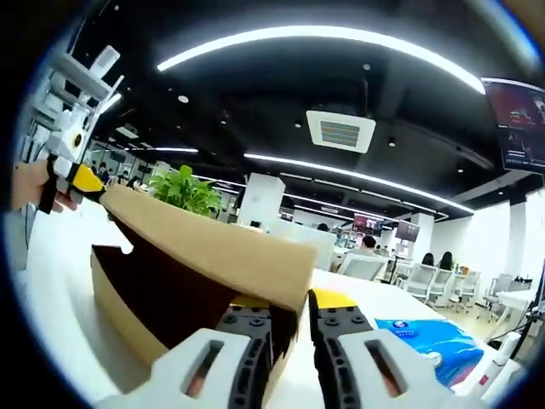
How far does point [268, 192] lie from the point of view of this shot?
4.86 m
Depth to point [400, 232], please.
3.01 m
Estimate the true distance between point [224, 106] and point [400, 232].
4.05 m
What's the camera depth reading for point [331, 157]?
3.55 m
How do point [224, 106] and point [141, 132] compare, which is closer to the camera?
Point [224, 106]
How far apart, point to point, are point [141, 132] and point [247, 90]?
4.14 m
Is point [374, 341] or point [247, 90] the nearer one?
Point [374, 341]
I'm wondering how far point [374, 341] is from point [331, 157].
3.78 m
